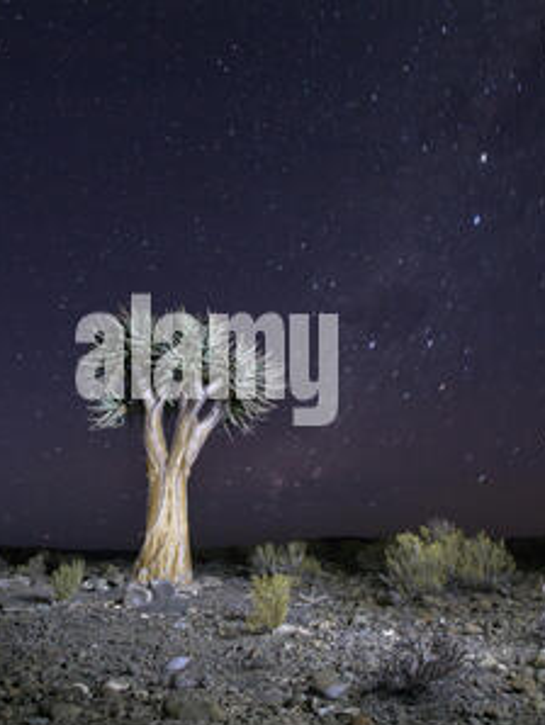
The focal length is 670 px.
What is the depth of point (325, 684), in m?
5.018
